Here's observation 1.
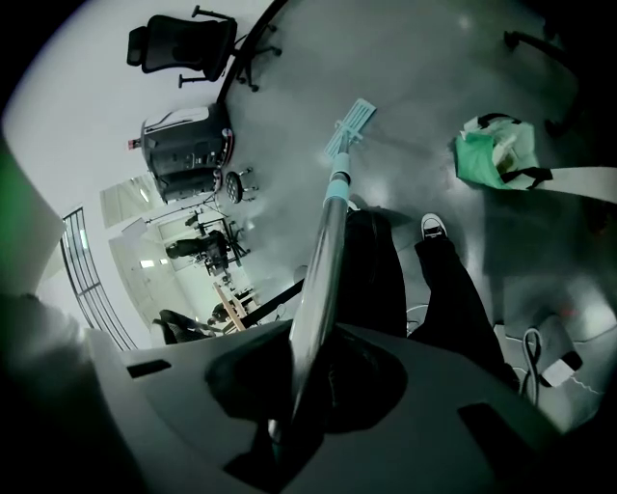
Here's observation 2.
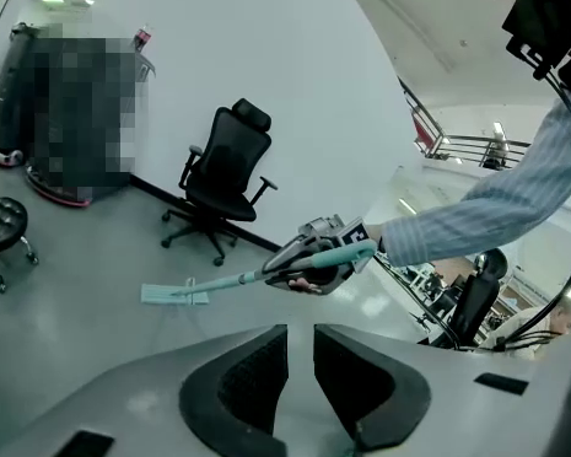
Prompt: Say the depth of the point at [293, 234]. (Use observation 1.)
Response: 1.3 metres

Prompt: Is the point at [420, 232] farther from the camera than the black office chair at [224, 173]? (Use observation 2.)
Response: No

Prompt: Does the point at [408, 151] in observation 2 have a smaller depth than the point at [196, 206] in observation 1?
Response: Yes

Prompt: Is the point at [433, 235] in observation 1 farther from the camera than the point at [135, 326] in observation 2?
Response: No

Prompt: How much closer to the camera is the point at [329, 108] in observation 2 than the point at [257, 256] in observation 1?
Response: 0.6 metres

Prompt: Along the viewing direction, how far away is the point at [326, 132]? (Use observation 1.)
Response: 0.7 metres

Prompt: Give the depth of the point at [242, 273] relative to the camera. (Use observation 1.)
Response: 3.3 metres

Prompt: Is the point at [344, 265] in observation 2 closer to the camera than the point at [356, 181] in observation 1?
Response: Yes

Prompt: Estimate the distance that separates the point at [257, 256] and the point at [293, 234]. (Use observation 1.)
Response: 1.1 metres

